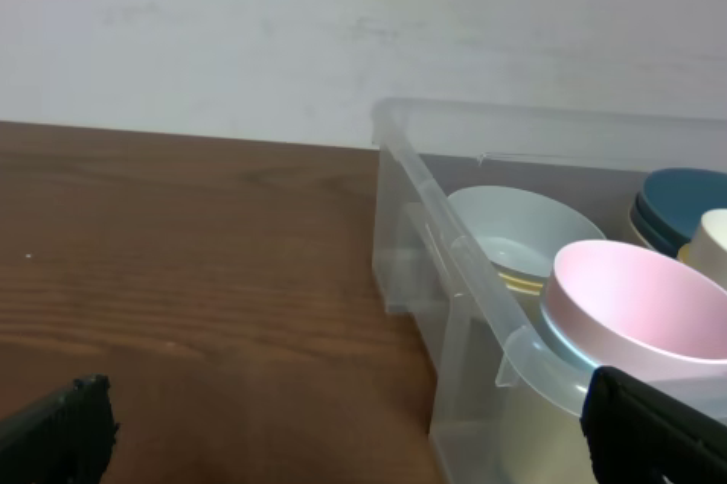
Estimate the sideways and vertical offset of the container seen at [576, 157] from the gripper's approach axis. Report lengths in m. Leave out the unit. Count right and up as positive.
[0.197, -0.060]
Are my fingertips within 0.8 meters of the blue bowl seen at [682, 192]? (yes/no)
Yes.
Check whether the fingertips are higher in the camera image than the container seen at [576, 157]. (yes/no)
No.
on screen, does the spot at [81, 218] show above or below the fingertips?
Above.
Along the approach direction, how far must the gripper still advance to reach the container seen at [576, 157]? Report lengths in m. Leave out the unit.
0.320
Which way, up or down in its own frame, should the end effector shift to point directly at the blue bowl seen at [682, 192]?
down
